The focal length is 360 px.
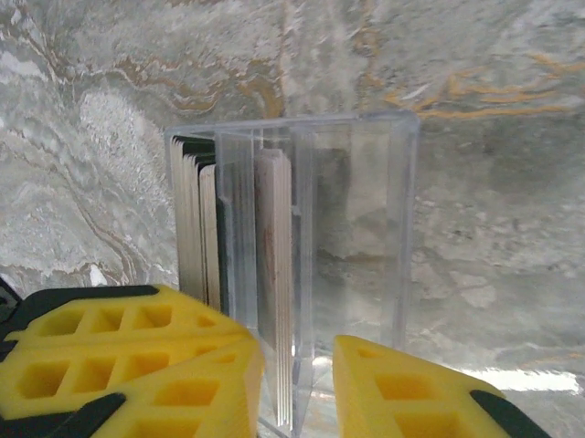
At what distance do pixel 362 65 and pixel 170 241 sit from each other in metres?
0.148

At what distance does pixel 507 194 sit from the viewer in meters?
0.121

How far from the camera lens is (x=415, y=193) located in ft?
0.450

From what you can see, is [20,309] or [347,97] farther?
[347,97]

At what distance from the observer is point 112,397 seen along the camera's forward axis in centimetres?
6.4

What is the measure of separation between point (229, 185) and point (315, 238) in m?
0.058

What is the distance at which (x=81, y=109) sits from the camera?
0.795ft

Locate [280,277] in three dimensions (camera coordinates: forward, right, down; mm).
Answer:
(111, -4, 18)

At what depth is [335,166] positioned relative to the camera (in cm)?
15.3

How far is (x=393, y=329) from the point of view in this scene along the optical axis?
0.151 metres

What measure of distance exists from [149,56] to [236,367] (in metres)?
0.189

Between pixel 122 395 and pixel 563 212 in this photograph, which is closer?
pixel 122 395

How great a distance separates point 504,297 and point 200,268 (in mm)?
108

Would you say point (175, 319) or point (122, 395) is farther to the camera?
point (175, 319)

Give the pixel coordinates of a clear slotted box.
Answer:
(361,210)

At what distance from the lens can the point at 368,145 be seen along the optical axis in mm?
143

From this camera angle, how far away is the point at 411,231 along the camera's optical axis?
14.0 cm

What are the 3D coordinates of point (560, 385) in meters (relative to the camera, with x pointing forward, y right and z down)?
(0.122, 0.092, 0.058)
